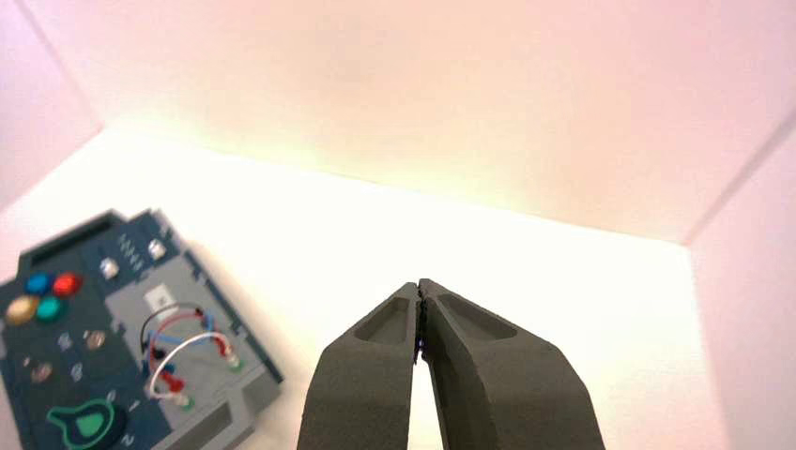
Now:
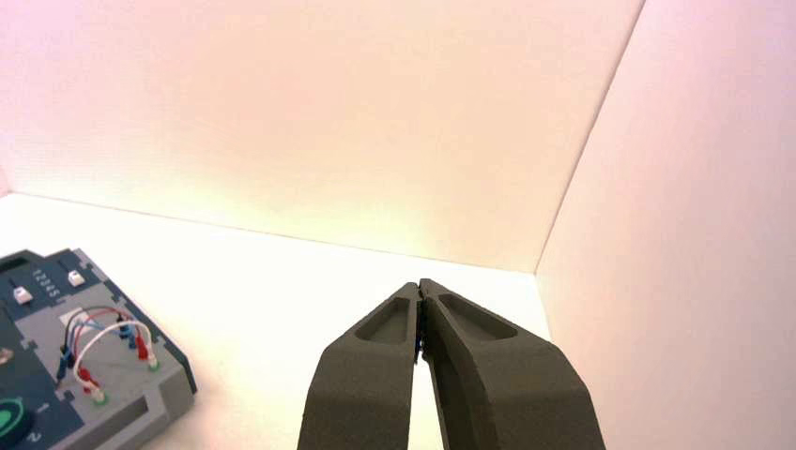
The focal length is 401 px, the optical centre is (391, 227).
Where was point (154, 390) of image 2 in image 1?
[238, 395]
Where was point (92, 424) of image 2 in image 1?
[179, 431]
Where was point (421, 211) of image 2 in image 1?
[543, 164]
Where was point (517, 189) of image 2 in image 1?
[689, 141]
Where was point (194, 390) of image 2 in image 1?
[279, 380]
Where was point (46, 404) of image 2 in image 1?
[137, 401]
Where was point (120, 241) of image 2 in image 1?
[202, 190]
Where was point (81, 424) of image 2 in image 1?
[169, 430]
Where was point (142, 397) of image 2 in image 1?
[226, 404]
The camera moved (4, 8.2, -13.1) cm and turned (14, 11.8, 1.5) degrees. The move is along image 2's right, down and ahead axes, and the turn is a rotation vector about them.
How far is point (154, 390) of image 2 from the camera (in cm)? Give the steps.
Match in image 1: (238, 395)
Lens distortion: small
Without the rotation = (238, 395) rotated by (-14, -11.8, -1.5) degrees = (104, 565)
Shift in y = 565 - 390 = 175 px
Pixels from centre = 565 - 227 = 338 px
Depth = (focal length · move down - pixels from centre · move ahead) / shift = (401 · 8.2 - 338 · (-13.1)) / 175 = (3288.2 - (-4427.8)) / 175 = 7716 / 175 = 44.1 cm
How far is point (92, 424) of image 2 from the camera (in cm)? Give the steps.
Match in image 1: (179, 431)
Lens distortion: small
Without the rotation = (179, 431) rotated by (-14, -11.8, -1.5) degrees = (6, 637)
Shift in y = 637 - 424 = 213 px
Pixels from centre = 637 - 227 = 410 px
Depth = (focal length · move down - pixels from centre · move ahead) / shift = (401 · 8.2 - 410 · (-13.1)) / 213 = (3288.2 - (-5371)) / 213 = 8659.2 / 213 = 40.7 cm
